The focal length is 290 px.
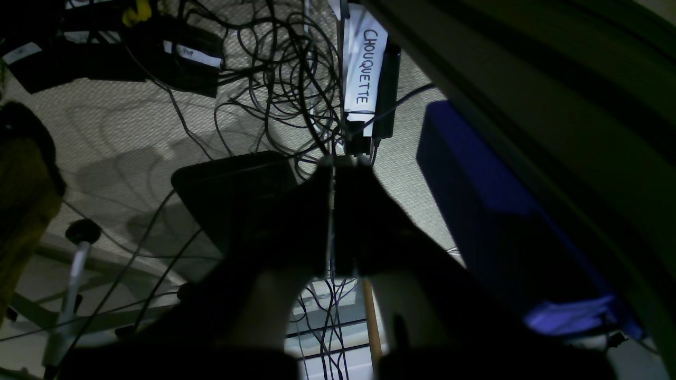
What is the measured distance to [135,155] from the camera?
1.882 feet

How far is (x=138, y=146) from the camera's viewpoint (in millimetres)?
561

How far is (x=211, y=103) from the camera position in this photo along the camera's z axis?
522mm
